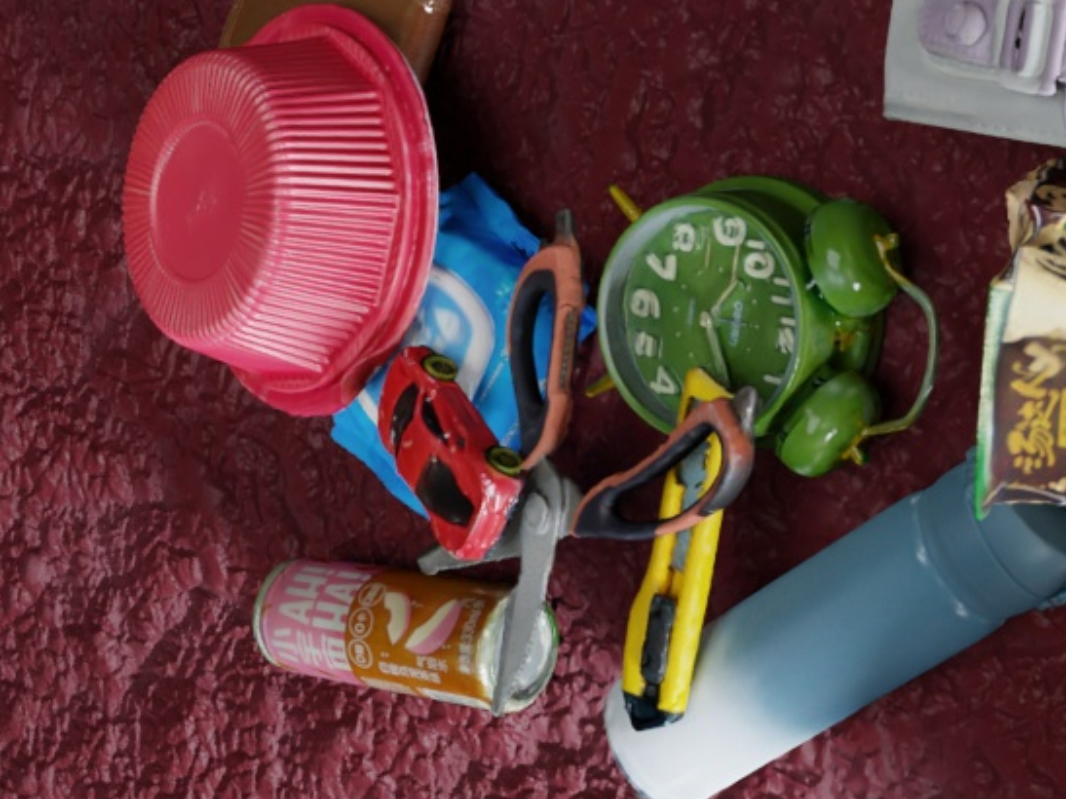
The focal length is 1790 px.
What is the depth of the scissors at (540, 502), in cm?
73.9
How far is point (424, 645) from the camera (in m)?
0.819
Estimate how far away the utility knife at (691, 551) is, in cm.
71.7
